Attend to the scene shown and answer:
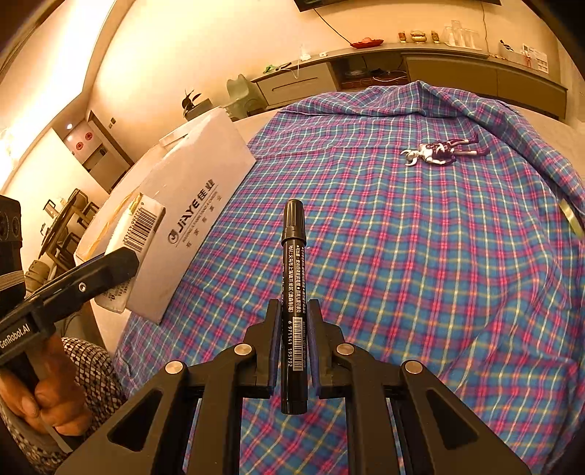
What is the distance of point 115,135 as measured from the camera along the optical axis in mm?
3268

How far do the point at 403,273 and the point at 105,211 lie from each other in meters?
0.48

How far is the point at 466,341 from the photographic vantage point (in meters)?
0.11

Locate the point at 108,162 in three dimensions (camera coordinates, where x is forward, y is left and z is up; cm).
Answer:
(360.9, 423.3, 197.3)

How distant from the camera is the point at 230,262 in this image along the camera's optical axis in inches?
9.72

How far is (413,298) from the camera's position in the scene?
0.15m

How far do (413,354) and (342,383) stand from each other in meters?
0.09

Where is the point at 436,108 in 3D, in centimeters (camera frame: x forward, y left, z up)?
(24.4, -22.2, 21.5)

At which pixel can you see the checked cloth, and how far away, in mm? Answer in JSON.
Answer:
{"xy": [421, 256], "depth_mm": 163}

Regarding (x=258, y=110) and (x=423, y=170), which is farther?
(x=258, y=110)

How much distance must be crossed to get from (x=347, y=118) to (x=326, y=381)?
403 millimetres

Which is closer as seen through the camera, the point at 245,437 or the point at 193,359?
the point at 245,437

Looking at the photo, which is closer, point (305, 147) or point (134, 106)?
point (305, 147)

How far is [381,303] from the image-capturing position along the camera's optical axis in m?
0.16

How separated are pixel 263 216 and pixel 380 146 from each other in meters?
0.18

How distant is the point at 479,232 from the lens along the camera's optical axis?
0.15 meters

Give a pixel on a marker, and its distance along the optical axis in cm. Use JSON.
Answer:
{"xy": [293, 292], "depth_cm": 12.0}

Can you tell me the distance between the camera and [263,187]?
1.014 ft

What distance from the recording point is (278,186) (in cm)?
29.7
